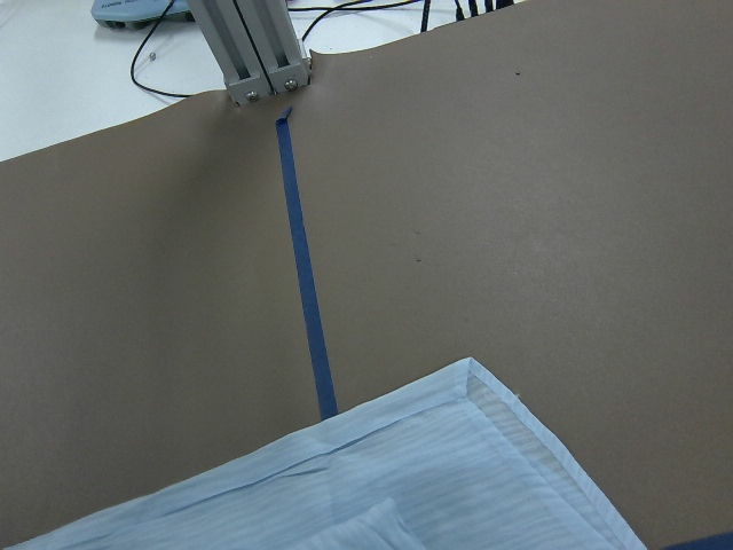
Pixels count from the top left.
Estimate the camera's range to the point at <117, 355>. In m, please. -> 0.346 metres
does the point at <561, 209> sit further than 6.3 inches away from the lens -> yes
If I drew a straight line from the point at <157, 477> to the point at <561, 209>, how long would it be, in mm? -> 291 millimetres
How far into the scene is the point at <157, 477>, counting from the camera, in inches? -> 11.8 inches
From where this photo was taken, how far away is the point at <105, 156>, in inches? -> 17.5 inches
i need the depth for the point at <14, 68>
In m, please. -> 0.736 metres
